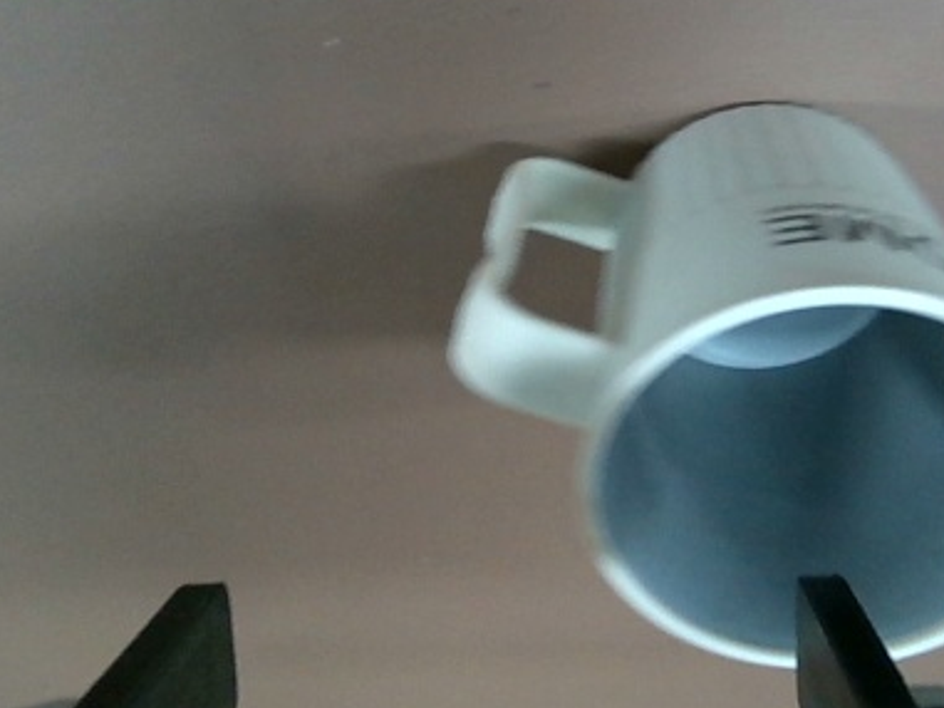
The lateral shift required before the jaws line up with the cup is 6.9 centimetres right.
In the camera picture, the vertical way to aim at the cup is up.
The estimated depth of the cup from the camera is 24.8 centimetres.
